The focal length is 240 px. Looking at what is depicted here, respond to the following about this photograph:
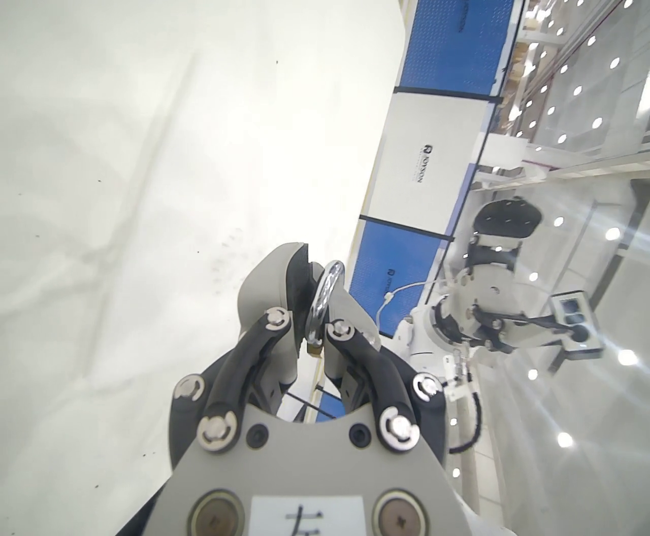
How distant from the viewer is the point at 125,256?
0.430 ft

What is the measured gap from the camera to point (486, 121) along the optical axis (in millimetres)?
2255

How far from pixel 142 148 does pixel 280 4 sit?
0.492ft

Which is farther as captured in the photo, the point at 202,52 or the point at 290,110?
the point at 290,110

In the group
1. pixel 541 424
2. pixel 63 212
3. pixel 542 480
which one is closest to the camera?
pixel 63 212

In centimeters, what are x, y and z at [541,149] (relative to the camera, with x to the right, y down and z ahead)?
(698.1, -368.3, 700.9)

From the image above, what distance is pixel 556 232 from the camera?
24.363ft

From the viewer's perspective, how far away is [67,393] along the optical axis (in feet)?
0.412

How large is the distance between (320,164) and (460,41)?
10.061 ft

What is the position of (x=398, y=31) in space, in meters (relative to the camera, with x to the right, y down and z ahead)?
(0.145, -0.414, 0.397)

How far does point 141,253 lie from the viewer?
0.138 metres

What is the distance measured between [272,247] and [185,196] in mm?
124

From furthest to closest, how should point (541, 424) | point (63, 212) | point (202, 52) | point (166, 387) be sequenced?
point (541, 424), point (166, 387), point (202, 52), point (63, 212)

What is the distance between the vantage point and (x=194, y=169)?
0.150m

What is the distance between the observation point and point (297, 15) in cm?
18.2

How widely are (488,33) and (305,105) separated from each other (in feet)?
10.293

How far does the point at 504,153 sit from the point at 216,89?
10257 mm

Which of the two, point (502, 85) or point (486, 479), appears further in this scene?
point (486, 479)

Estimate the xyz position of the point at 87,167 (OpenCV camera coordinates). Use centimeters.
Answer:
(-10.3, -4.5, 10.3)

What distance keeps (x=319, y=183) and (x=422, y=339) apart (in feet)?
0.870

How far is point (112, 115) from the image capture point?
104 millimetres

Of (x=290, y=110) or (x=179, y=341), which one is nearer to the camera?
(x=179, y=341)

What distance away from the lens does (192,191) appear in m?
0.155
